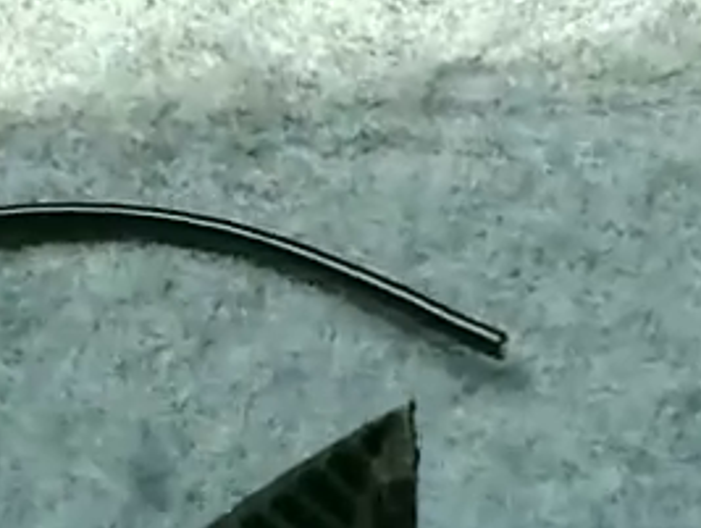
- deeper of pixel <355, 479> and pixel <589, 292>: pixel <589, 292>
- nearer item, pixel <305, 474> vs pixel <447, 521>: pixel <305, 474>
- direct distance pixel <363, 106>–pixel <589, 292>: 42 millimeters
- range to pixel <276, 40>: 175 millimeters
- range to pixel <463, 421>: 161 millimeters
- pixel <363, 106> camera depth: 171 millimeters
